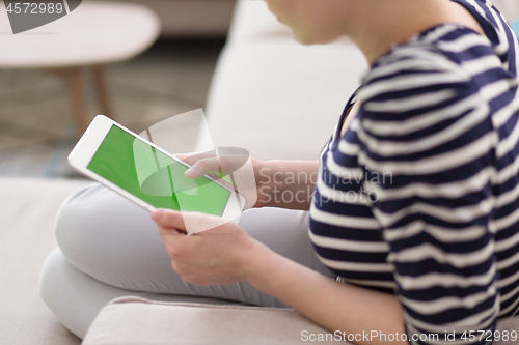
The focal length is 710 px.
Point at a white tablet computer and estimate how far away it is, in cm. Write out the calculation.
Pixel: (149, 173)
Edges: (79, 142), (241, 212)
Size in the image = √((241 - 79)² + (212 - 142)²) = 176 px
Real size ≈ 18.5 cm
Distance = focal length × real size / size in the image = 710 × 18.5 / 176 = 74.6 cm
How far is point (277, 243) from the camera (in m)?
0.775
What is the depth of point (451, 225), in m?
0.554
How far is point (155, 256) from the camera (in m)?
0.768
